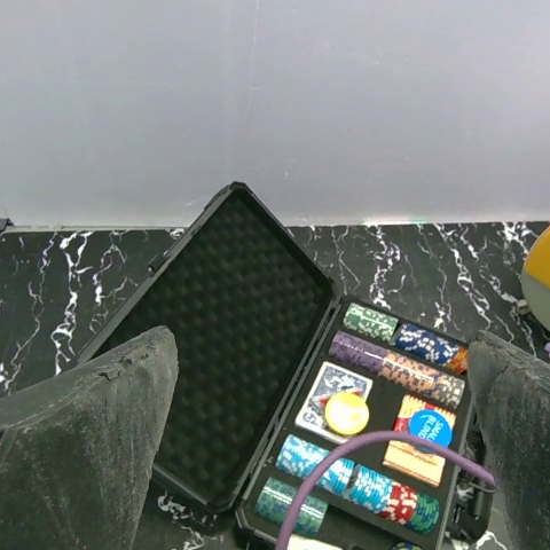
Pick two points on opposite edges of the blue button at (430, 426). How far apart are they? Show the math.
Actual size ≈ 4.7 cm
Edge pixels: (411, 419), (450, 433)
Size in the image = √((450 − 411)² + (433 − 419)²) = 41 px
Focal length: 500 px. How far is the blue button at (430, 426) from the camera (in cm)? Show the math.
Distance from the camera = focal length × actual size ÷ size in the image = 500 × 4.7 ÷ 41 = 57.3 cm
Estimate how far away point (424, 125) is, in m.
0.76
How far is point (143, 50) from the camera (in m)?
0.61
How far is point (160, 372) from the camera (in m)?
0.13
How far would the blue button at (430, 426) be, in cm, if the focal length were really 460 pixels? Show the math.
Distance from the camera = focal length × actual size ÷ size in the image = 460 × 4.7 ÷ 41 = 52.7 cm
